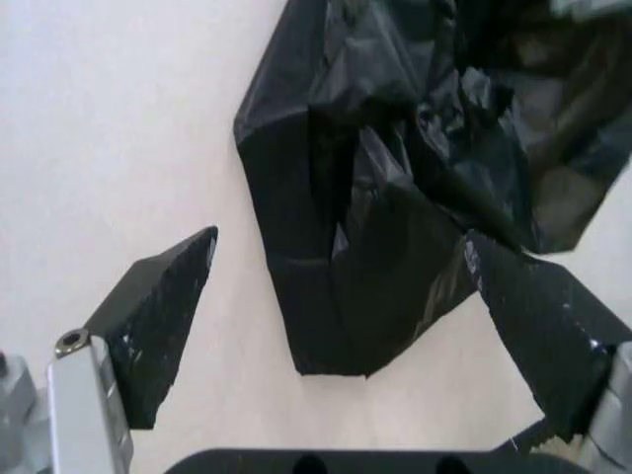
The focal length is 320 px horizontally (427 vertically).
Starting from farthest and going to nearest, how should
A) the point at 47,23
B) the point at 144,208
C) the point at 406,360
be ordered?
1. the point at 406,360
2. the point at 144,208
3. the point at 47,23

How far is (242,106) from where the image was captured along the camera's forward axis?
1.003 ft

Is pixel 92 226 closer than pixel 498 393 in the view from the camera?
Yes

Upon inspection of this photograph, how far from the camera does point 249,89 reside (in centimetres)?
30.3

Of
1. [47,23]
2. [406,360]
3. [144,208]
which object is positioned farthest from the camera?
[406,360]

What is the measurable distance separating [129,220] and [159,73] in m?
0.109

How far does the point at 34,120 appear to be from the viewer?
0.264 meters

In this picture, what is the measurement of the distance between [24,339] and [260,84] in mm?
296

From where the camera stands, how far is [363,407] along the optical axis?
0.471 metres

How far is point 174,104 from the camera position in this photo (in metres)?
0.289

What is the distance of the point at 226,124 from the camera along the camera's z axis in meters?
0.309

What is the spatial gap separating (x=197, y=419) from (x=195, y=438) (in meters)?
0.023

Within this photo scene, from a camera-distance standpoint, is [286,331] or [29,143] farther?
[286,331]

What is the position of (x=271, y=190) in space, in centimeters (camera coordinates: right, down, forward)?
(-4.2, -3.8, 32.2)

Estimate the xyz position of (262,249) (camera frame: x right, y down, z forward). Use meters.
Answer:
(-0.056, 0.008, 0.358)

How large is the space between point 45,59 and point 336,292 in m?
0.298

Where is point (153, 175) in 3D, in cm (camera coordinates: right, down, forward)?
(-15.1, -4.6, 30.3)

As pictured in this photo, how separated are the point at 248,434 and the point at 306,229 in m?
0.236

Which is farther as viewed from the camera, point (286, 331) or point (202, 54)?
point (286, 331)

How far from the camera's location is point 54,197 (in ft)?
0.934

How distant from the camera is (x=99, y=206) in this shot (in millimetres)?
297

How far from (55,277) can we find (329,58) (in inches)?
11.81

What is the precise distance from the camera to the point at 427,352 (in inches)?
18.69
